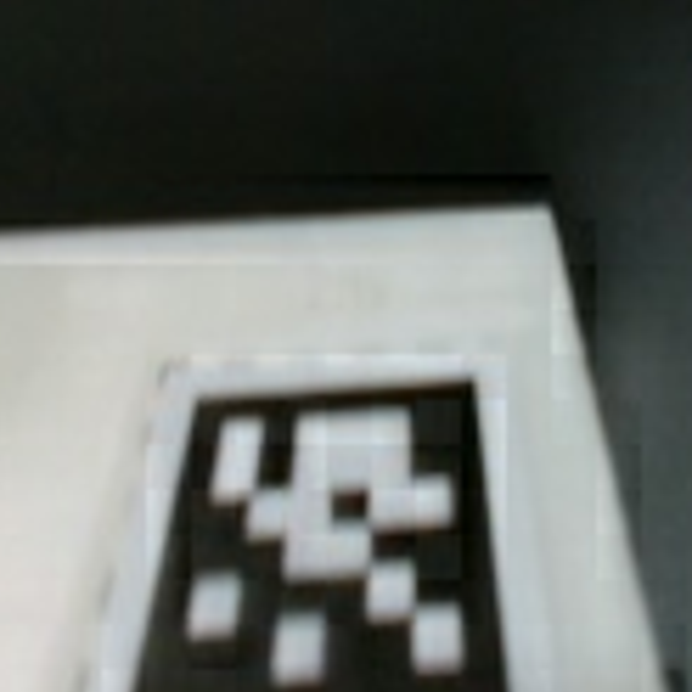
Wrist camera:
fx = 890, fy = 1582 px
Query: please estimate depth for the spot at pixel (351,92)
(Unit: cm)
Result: 8.6
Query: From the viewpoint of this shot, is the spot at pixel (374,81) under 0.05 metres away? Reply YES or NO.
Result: NO.
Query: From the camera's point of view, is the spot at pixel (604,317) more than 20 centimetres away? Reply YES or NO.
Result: NO.
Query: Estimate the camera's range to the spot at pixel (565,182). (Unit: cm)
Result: 8.7
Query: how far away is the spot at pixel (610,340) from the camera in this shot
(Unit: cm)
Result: 9.2
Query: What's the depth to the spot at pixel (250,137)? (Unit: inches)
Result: 3.4
